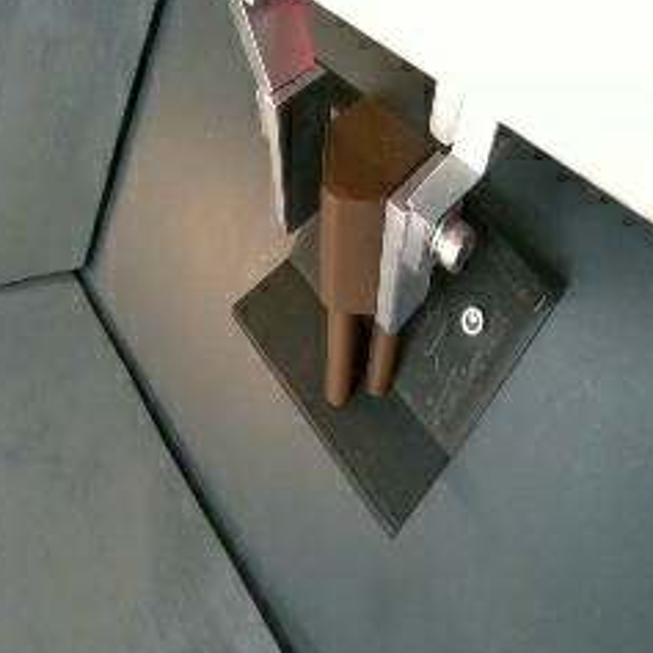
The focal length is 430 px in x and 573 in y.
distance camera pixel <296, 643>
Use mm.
It's about 270 mm away.
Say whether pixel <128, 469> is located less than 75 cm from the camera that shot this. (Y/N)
Y.
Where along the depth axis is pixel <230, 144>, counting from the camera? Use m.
Approximately 0.273 m.
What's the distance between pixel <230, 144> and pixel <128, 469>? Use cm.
Looks like 18.6 cm.
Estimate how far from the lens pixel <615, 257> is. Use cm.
The depth is 16.8 cm.
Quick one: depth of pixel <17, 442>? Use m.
Somewhere near 0.316 m.
